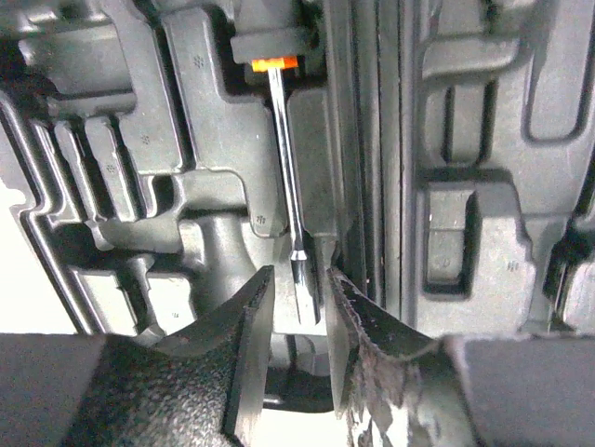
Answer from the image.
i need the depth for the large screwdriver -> 10.3 centimeters
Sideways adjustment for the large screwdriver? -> left by 0.8 centimeters
